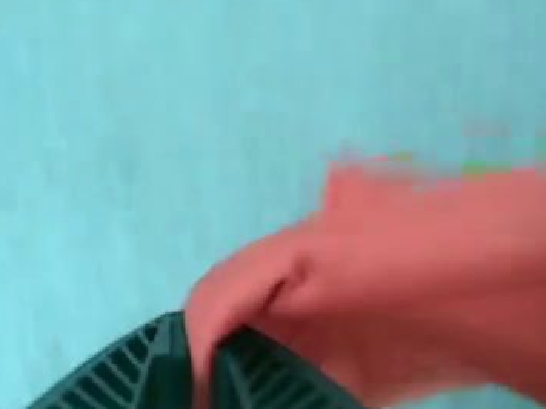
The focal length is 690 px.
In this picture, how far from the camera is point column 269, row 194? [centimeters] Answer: 38 centimeters
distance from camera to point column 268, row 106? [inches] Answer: 16 inches
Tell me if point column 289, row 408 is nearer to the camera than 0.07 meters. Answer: No
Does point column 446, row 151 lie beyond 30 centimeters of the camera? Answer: Yes
